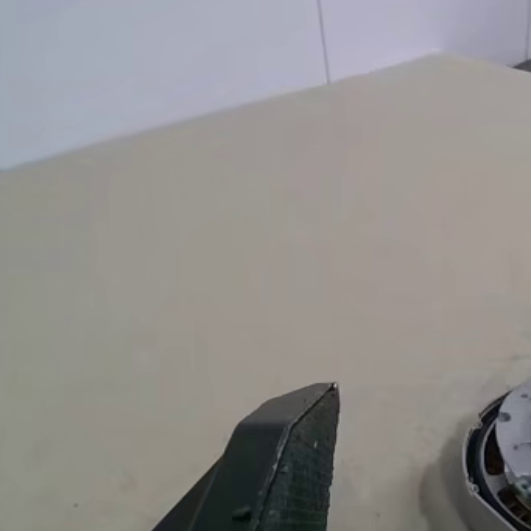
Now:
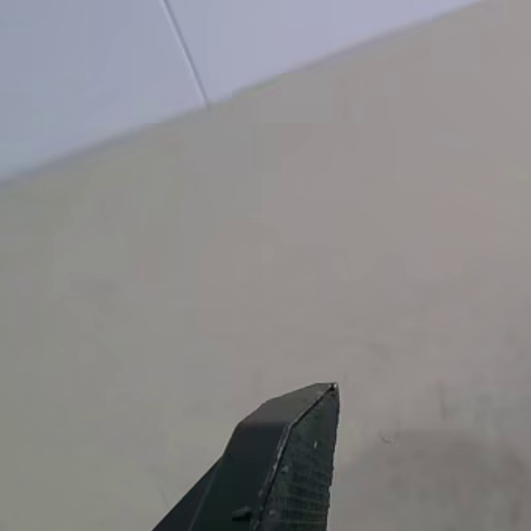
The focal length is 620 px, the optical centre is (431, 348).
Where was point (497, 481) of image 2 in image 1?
out of view
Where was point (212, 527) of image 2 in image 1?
on the gripper
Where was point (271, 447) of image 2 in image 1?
on the gripper
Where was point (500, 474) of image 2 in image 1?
out of view
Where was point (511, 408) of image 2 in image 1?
out of view
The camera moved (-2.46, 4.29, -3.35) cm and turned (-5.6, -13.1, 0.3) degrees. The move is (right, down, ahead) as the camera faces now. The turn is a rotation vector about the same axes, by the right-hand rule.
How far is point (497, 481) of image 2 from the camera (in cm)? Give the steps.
In image 1: out of view, so can't triangulate
Depth by eye ≈ 23.2 cm
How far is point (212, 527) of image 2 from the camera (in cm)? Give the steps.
In image 1: it moves with the camera, so can't triangulate
Depth by eye ≈ 6.5 cm
